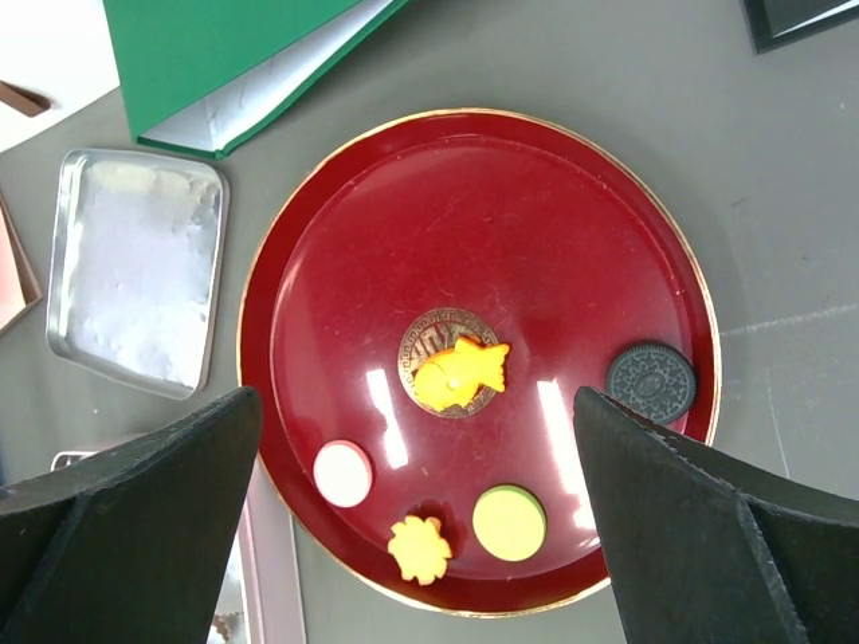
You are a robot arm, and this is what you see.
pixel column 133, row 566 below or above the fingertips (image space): below
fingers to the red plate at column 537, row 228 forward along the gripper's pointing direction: 0.162 metres
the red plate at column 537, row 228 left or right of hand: right
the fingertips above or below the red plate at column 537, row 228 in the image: below
